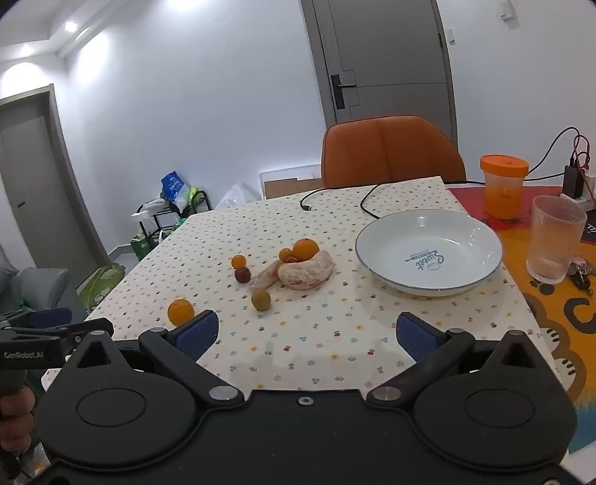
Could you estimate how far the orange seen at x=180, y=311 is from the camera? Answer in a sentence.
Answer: The camera's distance to the orange seen at x=180, y=311 comes out to 334 mm.
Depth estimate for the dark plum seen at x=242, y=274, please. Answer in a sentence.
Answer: The distance between the lens and the dark plum seen at x=242, y=274 is 411 mm.
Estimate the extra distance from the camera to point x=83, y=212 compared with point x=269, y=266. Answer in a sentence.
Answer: The front-to-back separation from point x=269, y=266 back to point x=83, y=212 is 1668 mm.
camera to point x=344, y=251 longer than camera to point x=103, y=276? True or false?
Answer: false
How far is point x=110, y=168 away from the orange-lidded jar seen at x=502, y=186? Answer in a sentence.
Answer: The distance of point x=110, y=168 from the orange-lidded jar seen at x=502, y=186 is about 2824 mm.
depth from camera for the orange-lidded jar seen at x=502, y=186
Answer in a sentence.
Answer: The camera's distance to the orange-lidded jar seen at x=502, y=186 comes out to 403 mm.
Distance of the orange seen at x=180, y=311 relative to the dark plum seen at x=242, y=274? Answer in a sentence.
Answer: The real-world distance between the dark plum seen at x=242, y=274 and the orange seen at x=180, y=311 is approximately 113 mm.
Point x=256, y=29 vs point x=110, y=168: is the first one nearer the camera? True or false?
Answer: true
